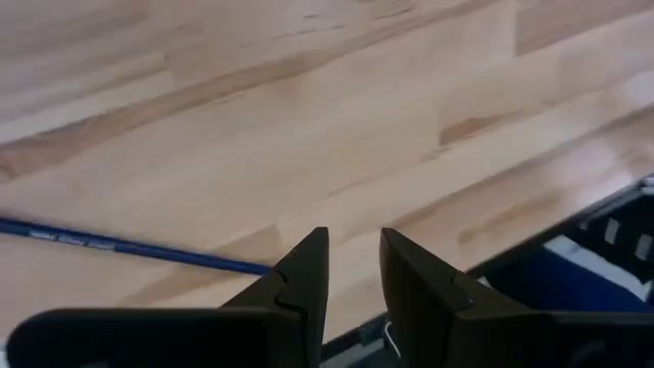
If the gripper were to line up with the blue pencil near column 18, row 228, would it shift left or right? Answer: left
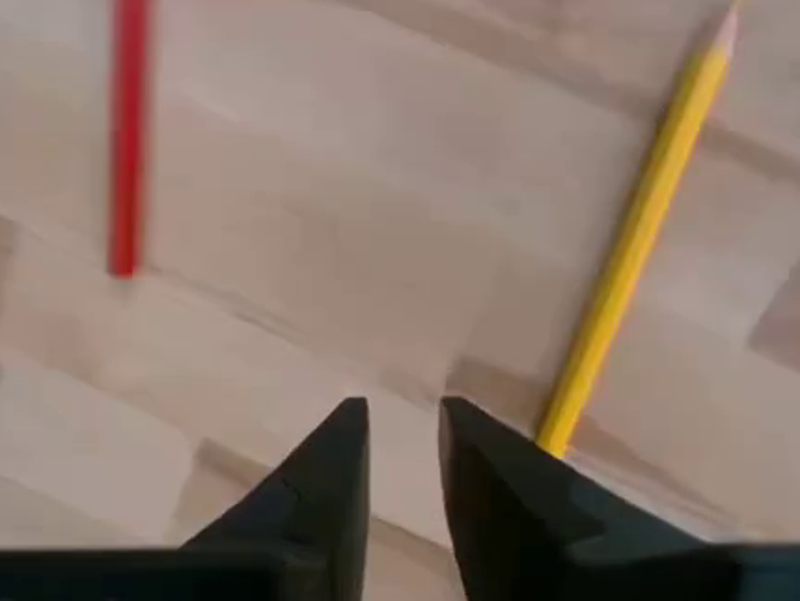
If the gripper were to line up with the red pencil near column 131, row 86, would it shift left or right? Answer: left
